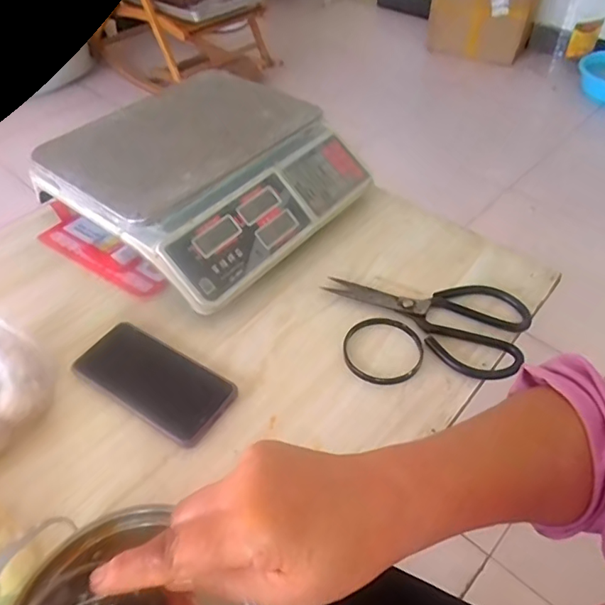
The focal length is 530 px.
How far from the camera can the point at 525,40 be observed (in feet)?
8.121

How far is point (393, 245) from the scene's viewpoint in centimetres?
67.0

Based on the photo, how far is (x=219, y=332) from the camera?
0.579 meters

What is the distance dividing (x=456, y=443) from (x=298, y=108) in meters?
0.539

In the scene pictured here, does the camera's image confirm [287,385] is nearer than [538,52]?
Yes

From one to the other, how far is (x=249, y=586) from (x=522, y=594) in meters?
0.846

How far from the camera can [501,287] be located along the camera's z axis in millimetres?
611

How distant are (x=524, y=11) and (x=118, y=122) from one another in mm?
2317

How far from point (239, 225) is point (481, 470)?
406 mm

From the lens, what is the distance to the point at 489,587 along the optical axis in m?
0.895

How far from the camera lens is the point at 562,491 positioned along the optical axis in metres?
0.317

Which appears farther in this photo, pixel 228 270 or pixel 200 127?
pixel 200 127

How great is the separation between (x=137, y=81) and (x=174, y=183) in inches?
87.07

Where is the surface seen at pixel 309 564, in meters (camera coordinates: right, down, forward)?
(0.003, 0.115, 0.233)

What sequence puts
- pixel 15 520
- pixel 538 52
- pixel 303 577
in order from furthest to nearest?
pixel 538 52 → pixel 15 520 → pixel 303 577

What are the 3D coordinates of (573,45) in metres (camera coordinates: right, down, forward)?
(1.227, -1.166, 2.395)

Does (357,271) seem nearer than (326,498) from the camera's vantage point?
No

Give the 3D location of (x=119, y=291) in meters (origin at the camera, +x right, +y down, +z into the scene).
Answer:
(-0.218, -0.013, 0.629)

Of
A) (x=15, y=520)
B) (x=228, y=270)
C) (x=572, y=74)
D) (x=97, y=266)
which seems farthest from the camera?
(x=572, y=74)

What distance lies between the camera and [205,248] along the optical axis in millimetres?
585

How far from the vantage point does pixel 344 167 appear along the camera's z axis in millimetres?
711

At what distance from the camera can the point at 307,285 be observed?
0.626 m

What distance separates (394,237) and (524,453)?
40.9 cm
